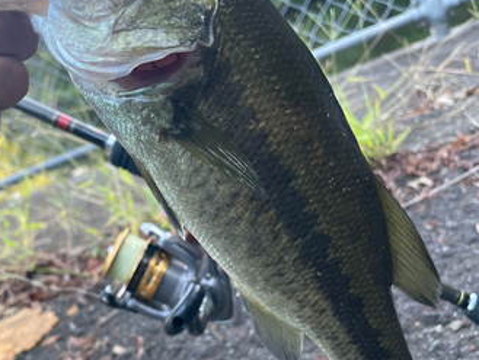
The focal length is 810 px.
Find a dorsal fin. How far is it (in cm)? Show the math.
Pixel: (409, 254)
Opposite edges: (379, 181), (430, 305)
Size in pixels = sqrt((430 - 379)^2 + (305 - 181)^2) = 134 px
Physical size: about 5.2 cm
Depth = focal length * physical size / size in pixels = 810 * 5.2 / 134 = 31.4 cm
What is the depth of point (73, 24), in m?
0.288
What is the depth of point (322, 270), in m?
0.308
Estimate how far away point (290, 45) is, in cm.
28.8
